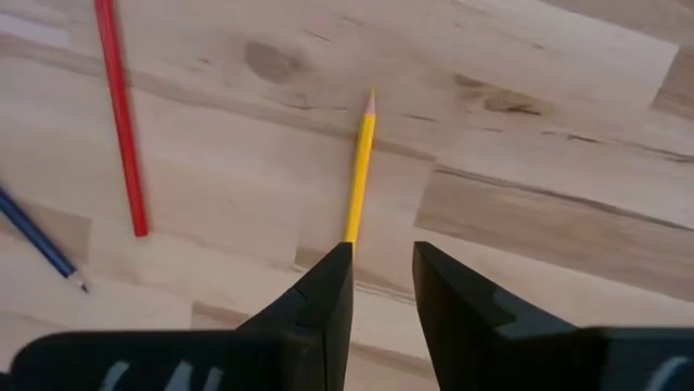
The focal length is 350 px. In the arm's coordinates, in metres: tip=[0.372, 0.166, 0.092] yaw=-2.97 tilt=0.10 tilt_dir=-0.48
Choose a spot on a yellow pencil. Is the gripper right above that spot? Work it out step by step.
Yellow pencil: pixel (362, 153)
Going straight down, the gripper lands at: (385, 178)
Error right in the picture ≈ -0.013 m
Error up in the picture ≈ 0.015 m
Picture right, in the arm's axes = (cos(yaw), sin(yaw)) = (cos(-2.97), sin(-2.97)) = (-0.985, -0.171)
Picture up, in the arm's axes = (-sin(yaw), cos(yaw)) = (0.171, -0.985)
Move = error right * picture right + error up * picture up = -0.013 * (-0.985, -0.171) + 0.015 * (0.171, -0.985) = (0.015, -0.013) m
Goal = tip + move = (0.372, 0.166) + (0.015, -0.013) = (0.387, 0.153) m
Distance to move = sqrt(0.015^2 + (-0.013)^2) = 0.01985 m
Lined up (within 0.02 m)? 0.01985 < 0.02, so yes
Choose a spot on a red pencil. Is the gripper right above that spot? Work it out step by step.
Red pencil: pixel (128, 148)
Going straight down, the gripper lands at: (385, 178)
Error right in the picture ≈ -0.146 m
Error up in the picture ≈ 0.017 m
Picture right, in the arm's axes = (cos(yaw), sin(yaw)) = (cos(-2.97), sin(-2.97)) = (-0.985, -0.171)
Picture up, in the arm's axes = (-sin(yaw), cos(yaw)) = (0.171, -0.985)
Move = error right * picture right + error up * picture up = -0.146 * (-0.985, -0.171) + 0.017 * (0.171, -0.985) = (0.147, 0.008) m
Goal = tip + move = (0.372, 0.166) + (0.147, 0.008) = (0.519, 0.174) m
Distance to move = sqrt(0.147^2 + 0.008^2) = 0.147 m
Lined up (within 0.02 m)? 0.147 >= 0.02, so no
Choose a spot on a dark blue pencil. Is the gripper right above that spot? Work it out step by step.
Dark blue pencil: pixel (11, 207)
Going straight down, the gripper lands at: (385, 178)
Error right in the picture ≈ -0.225 m
Error up in the picture ≈ -0.020 m
Picture right, in the arm's axes = (cos(yaw), sin(yaw)) = (cos(-2.97), sin(-2.97)) = (-0.985, -0.171)
Picture up, in the arm's axes = (-sin(yaw), cos(yaw)) = (0.171, -0.985)
Move = error right * picture right + error up * picture up = -0.225 * (-0.985, -0.171) + (-0.020) * (0.171, -0.985) = (0.218, 0.058) m
Goal = tip + move = (0.372, 0.166) + (0.218, 0.058) = (0.590, 0.224) m
Distance to move = sqrt(0.218^2 + 0.058^2) = 0.226 m
Lined up (within 0.02 m)? 0.226 >= 0.02, so no
